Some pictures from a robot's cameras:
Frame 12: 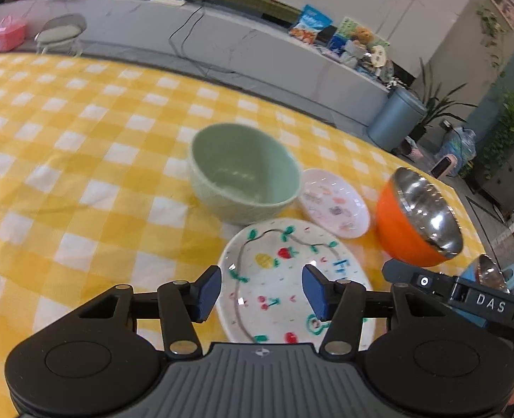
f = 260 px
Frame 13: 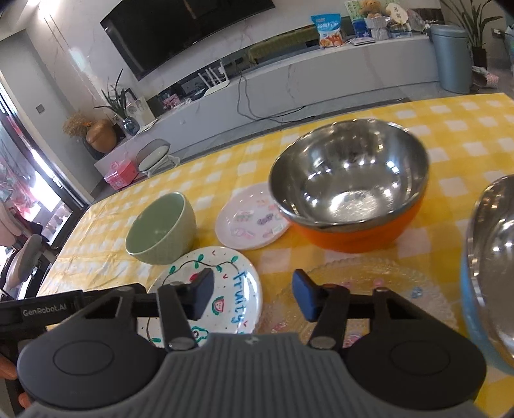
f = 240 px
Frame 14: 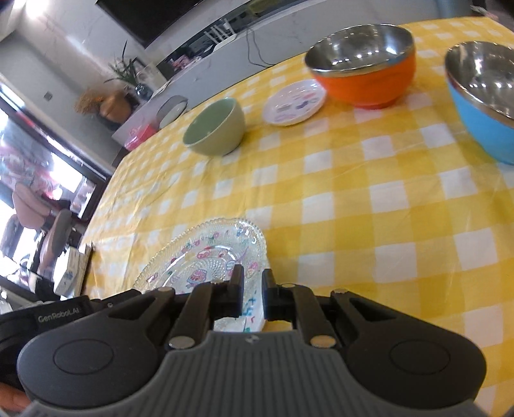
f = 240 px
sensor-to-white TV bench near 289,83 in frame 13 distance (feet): 4
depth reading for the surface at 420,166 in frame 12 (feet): 6
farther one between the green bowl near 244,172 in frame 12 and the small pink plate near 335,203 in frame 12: small pink plate
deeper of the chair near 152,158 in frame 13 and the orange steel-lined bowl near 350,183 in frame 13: chair
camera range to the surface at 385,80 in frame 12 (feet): 5
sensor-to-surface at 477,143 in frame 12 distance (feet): 6
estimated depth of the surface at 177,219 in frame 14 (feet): 1
